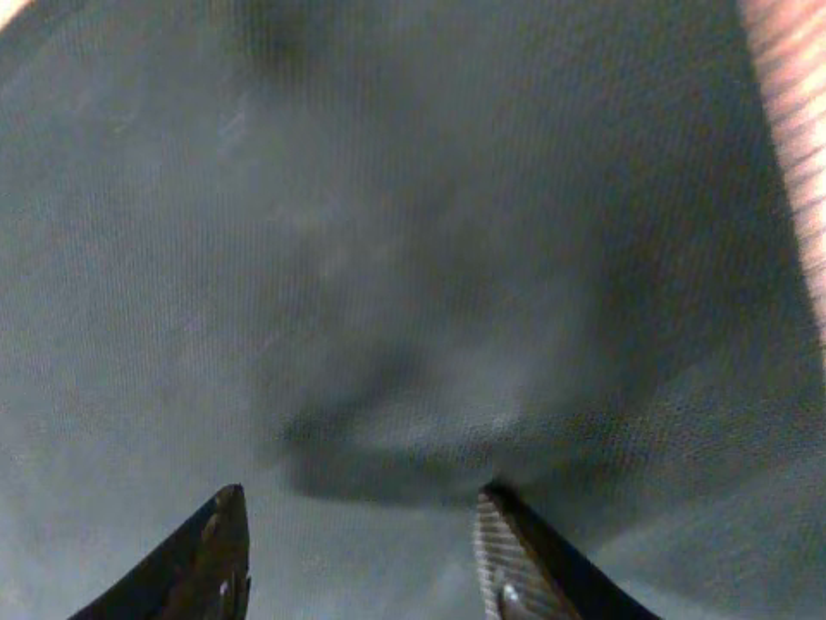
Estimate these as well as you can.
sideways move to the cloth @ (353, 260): Left by 3mm.
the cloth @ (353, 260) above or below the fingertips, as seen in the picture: Above.
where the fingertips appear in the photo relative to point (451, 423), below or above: Below.
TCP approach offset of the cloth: 11mm.
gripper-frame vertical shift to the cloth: Up by 41mm.
